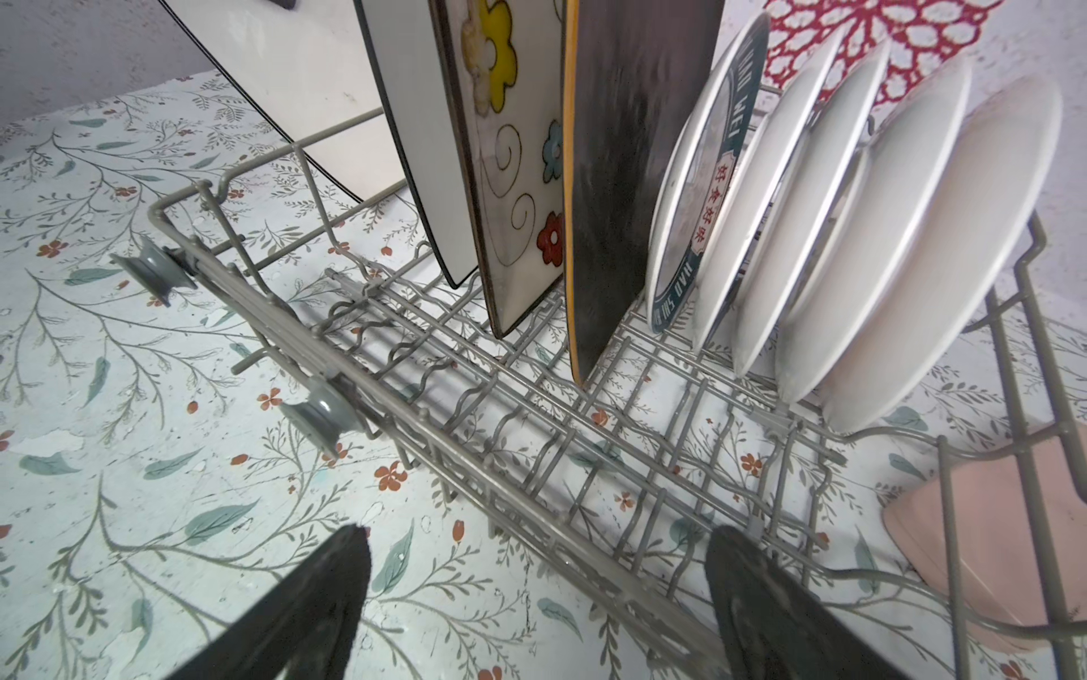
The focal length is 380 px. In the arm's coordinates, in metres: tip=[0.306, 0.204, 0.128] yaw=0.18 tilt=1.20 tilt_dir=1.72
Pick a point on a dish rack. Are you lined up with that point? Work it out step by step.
Dish rack: at (470, 424)
Going straight down, the gripper lands at: (521, 618)
Offset right in the picture: about -0.033 m
Offset up in the picture: about 0.092 m
Picture right, in the arm's axes = (cos(yaw), sin(yaw)) = (cos(0.18), sin(0.18)) = (0.984, 0.179)
Picture up, in the arm's axes = (-sin(yaw), cos(yaw)) = (-0.179, 0.984)
Move = offset right * picture right + offset up * picture up = -0.033 * (0.984, 0.179) + 0.092 * (-0.179, 0.984) = (-0.049, 0.085) m
Goal = tip + move = (0.306, 0.204) + (-0.049, 0.085) = (0.257, 0.289) m
Length of the move = sqrt((-0.049)^2 + 0.085^2) = 0.098 m
Lined up (within 0.02 m)? 0.098 >= 0.02, so no
